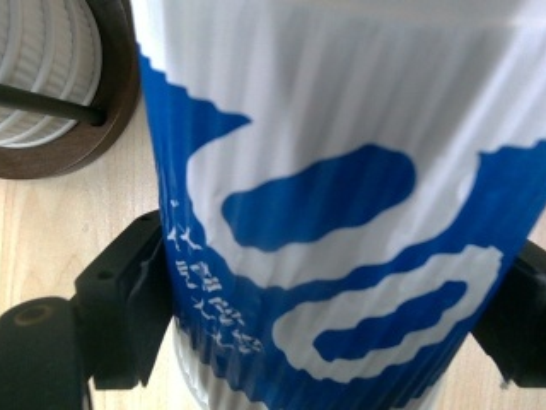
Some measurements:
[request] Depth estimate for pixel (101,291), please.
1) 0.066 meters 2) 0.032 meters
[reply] 1) 0.066 meters
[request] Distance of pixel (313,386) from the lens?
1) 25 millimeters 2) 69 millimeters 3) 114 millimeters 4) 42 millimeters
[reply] 2) 69 millimeters
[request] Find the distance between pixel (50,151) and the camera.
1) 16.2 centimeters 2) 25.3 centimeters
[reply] 1) 16.2 centimeters
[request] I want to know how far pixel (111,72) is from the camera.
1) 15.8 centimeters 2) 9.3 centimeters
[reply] 1) 15.8 centimeters
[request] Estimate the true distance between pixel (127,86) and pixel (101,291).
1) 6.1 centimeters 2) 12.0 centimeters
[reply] 2) 12.0 centimeters
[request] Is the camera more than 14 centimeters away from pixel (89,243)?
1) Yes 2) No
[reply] 1) Yes
